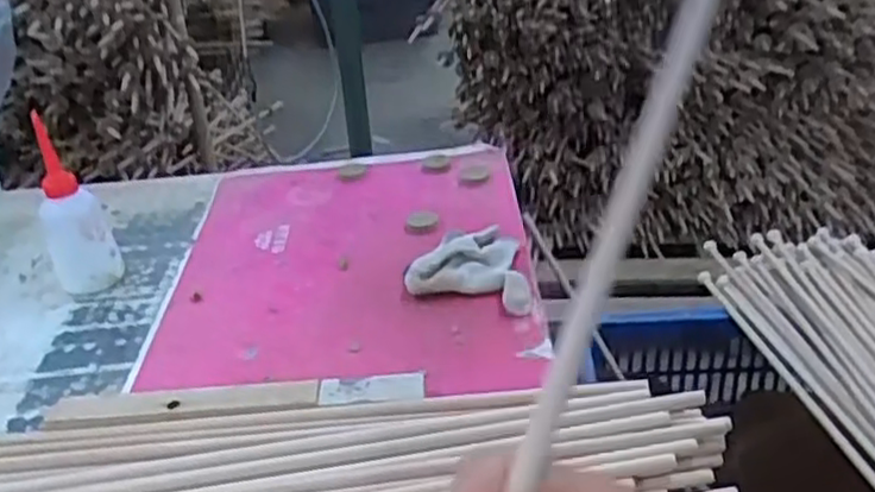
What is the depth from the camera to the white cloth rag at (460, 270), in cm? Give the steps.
Edge pixels: (403, 274), (533, 299)
True size parallel to the image plane ≈ 12.7 cm
Apparent size = √((533 − 403)² + (299 − 274)²) = 132 px
Focal length ≈ 820 px
Distance = focal length × true size ÷ apparent size = 820 × 12.7 ÷ 132 = 78.9 cm
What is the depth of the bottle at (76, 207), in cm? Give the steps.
Edge pixels: (34, 110), (98, 291)
True size parallel to the image plane ≈ 19.0 cm
Apparent size = √((98 − 34)² + (291 − 110)²) = 192 px
Distance = focal length × true size ÷ apparent size = 820 × 19.0 ÷ 192 = 81.1 cm
